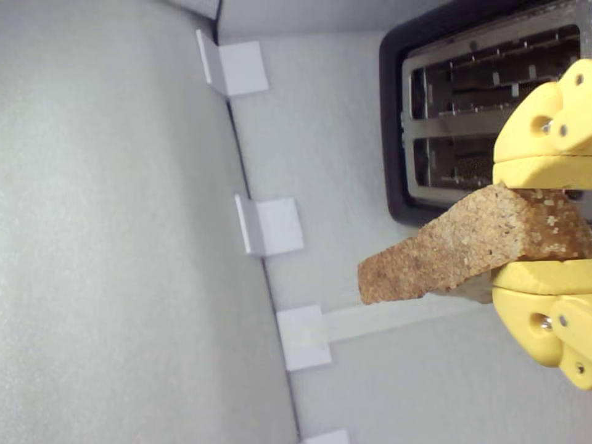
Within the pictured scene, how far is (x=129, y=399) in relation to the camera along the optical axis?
14.72 inches

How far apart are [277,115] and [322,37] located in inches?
4.90

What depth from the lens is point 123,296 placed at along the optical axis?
1.273 ft

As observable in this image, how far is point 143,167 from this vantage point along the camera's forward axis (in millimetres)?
437

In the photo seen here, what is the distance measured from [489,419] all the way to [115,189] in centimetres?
55.9

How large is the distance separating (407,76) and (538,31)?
157 mm

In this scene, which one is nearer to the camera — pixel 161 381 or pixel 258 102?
pixel 161 381

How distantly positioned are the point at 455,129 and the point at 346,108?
0.202 metres

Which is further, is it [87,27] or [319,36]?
[319,36]

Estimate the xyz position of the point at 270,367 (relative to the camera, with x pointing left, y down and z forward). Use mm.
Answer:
(29, 167, 514)

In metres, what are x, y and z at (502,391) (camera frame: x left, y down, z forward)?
(-0.277, 0.230, 0.642)

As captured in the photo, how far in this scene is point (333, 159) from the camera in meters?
0.617

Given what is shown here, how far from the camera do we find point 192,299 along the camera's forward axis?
43.5cm

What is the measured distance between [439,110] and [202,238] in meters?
0.280

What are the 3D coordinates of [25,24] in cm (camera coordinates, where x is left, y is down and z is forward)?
(24.7, -18.2, 39.9)

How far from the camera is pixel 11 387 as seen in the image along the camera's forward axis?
12.95 inches

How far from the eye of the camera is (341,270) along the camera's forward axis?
0.597 metres

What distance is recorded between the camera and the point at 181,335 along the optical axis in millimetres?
415

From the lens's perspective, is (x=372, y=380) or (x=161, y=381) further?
(x=372, y=380)

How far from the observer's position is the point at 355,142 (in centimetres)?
62.7

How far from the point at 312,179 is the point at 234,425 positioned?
12.49 inches
